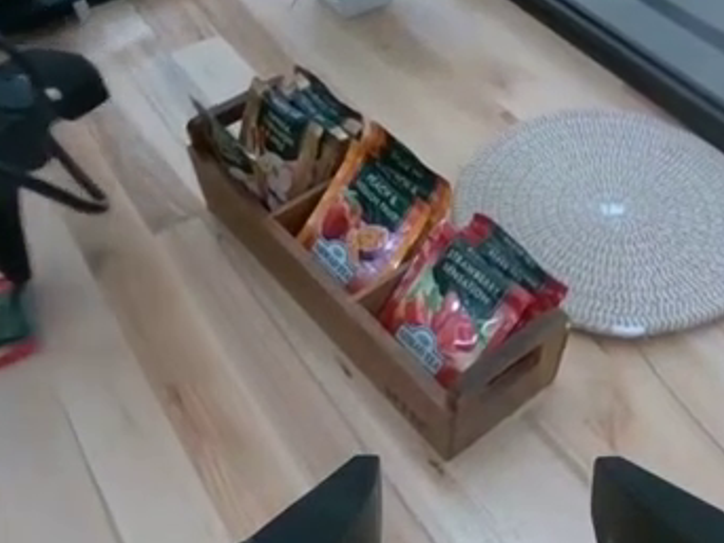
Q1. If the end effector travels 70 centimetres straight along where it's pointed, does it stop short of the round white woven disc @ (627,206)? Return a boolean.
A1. false

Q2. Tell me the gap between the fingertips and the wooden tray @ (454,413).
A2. Roughly 20.3 centimetres.

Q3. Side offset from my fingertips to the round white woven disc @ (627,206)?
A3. Just about 12.0 centimetres right.

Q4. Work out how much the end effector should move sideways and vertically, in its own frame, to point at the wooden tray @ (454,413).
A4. Move the gripper 0.4 centimetres right and 7.5 centimetres down.

